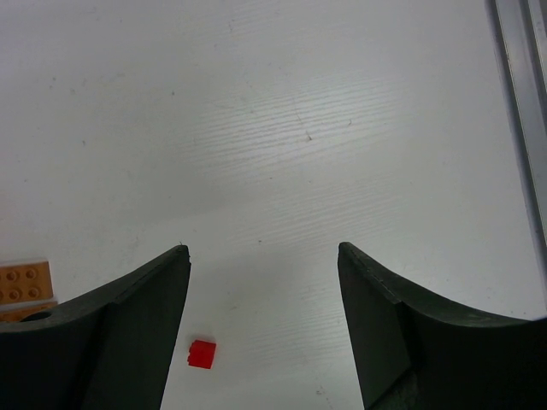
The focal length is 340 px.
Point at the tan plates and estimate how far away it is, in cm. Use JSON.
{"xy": [24, 286], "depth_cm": 28.2}
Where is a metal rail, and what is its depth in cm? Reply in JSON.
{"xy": [521, 102], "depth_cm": 29.8}
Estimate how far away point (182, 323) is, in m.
0.297
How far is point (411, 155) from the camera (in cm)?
29.7
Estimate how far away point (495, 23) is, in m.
0.295
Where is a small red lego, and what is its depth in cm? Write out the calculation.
Position in the image: (202, 353)
Endpoints: (189, 351), (214, 356)
Apparent size = √((214 − 189)² + (356 − 351)²) = 25 px
Real size ≈ 2.2 cm
Distance = focal length × real size ÷ apparent size = 340 × 2.2 ÷ 25 = 29.9 cm
